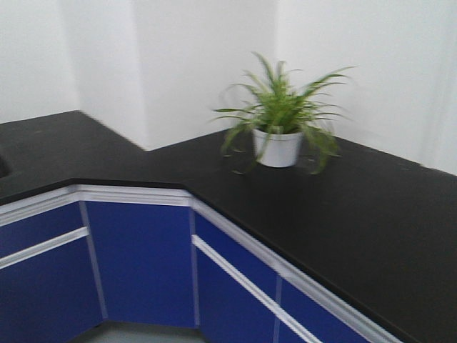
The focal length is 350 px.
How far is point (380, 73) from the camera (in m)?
1.289
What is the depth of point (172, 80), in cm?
129.6
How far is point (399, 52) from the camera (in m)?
1.213
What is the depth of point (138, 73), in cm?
125.8
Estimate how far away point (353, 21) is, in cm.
131.2
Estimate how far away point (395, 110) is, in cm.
127.8
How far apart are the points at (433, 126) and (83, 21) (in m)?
1.466
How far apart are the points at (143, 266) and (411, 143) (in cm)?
108.8
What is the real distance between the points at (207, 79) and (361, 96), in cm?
61.0
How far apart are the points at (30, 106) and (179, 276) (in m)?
1.094
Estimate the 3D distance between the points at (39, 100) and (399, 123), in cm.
160.0
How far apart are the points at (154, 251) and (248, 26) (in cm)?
97.5
